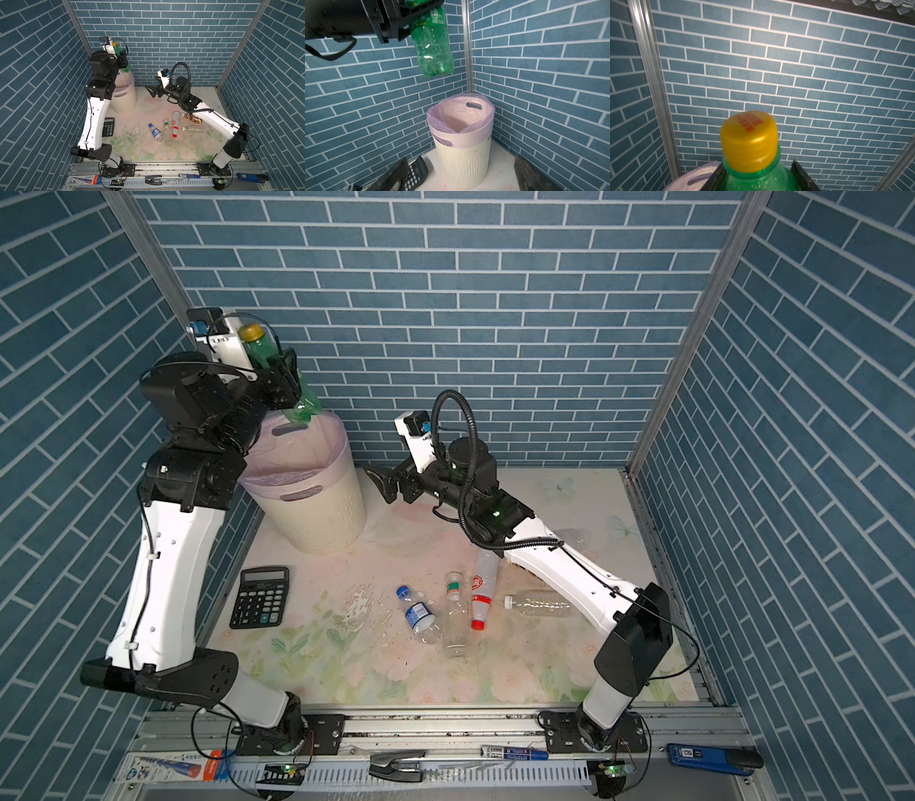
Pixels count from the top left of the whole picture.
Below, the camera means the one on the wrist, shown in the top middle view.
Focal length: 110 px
Estimate the green bottle at (432, 46)'s real width, not how big it looks in the image. (Unit: centimetres)
Answer:
5.7 cm.
Compute the depth of the green bottle at (432, 46) in camera coordinates. (Unit: centimetres)
Answer:
16.9 cm.
